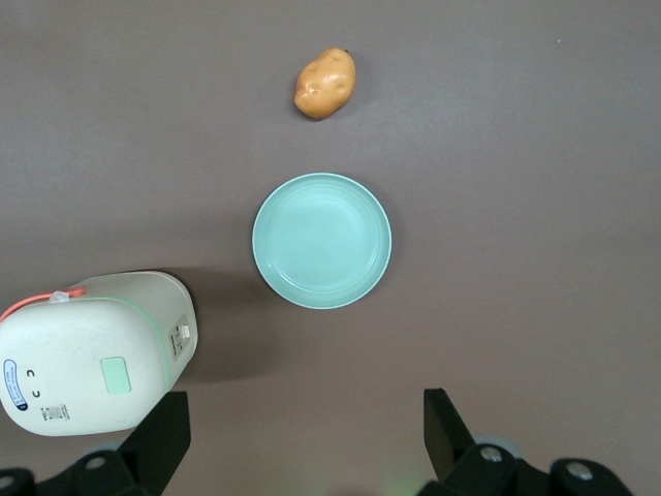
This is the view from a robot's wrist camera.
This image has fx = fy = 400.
Question: To extend this photo's scene beyond the gripper, continuing away from the cream rice cooker, should I add canvas on the right or left edge?
Answer: right

Question: If the gripper is at the image centre, which way, right or left, must it move in the image to get away from the cream rice cooker?
Answer: right

Question: Imagine arms parked at each side of the frame. Which arm, left or right, would need to stretch less to reach the small pale green button at (117, 374)?
Answer: left

